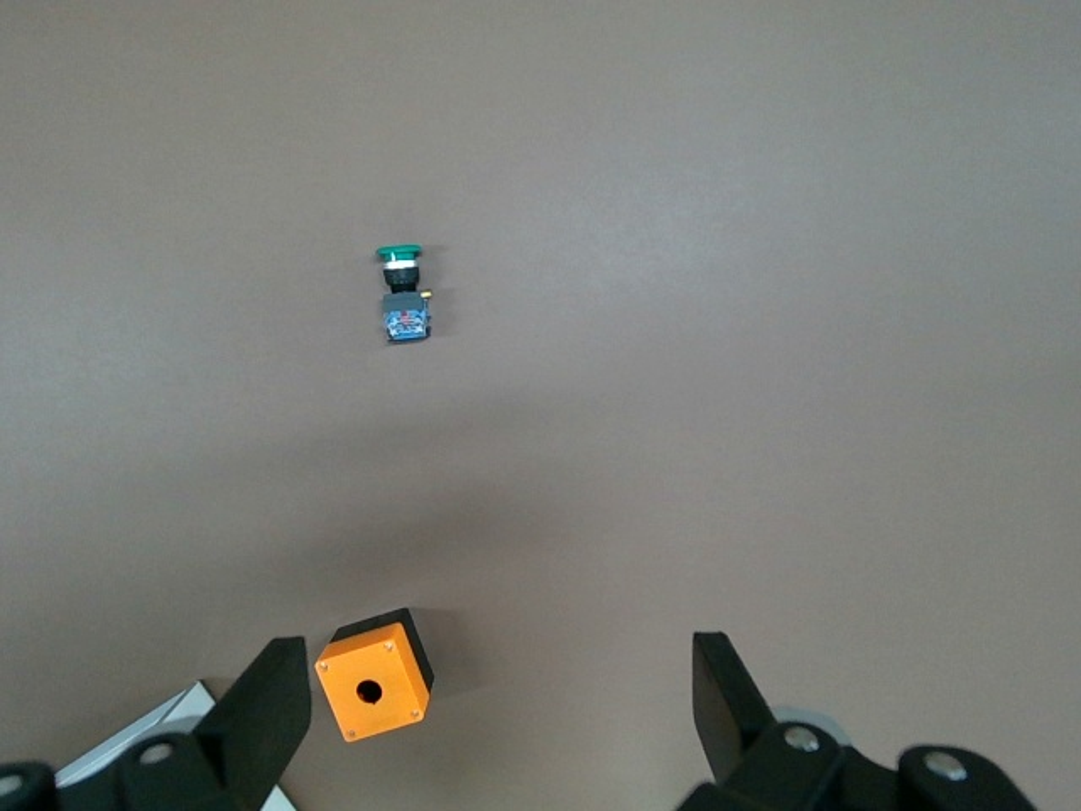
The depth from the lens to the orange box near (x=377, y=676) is 556 millimetres.
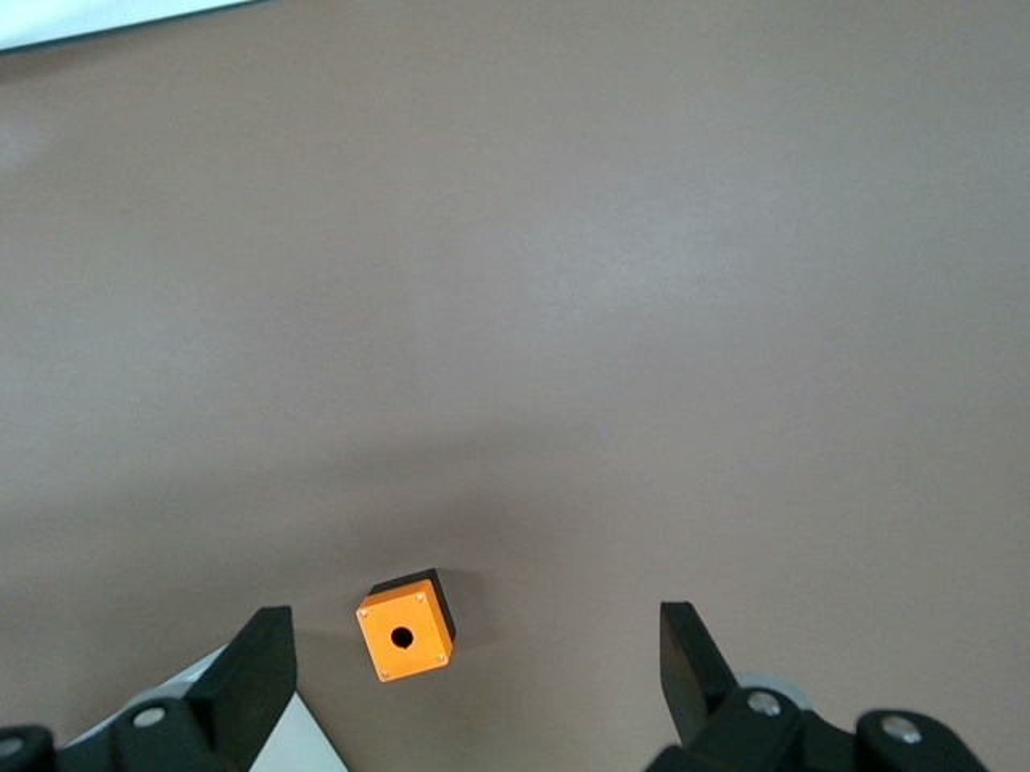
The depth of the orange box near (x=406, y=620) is 611 millimetres.
